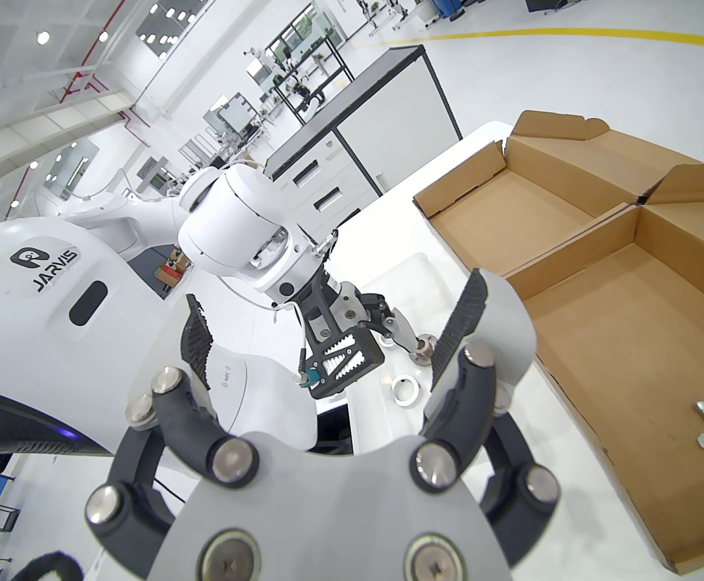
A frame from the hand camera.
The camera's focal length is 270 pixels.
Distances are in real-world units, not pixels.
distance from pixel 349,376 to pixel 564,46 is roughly 3.15 m
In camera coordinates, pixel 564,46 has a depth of 1.93 m.
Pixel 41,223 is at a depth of 0.30 m.
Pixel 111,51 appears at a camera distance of 4.18 m.
